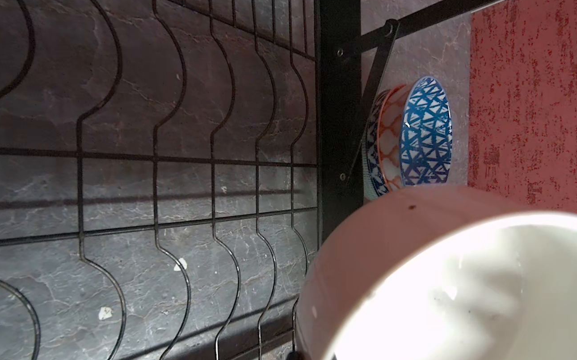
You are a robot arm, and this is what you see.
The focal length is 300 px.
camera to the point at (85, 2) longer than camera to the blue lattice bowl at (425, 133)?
no

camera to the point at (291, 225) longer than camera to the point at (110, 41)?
yes

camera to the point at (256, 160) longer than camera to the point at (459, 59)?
no

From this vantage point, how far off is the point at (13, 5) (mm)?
Maybe 162 millimetres.

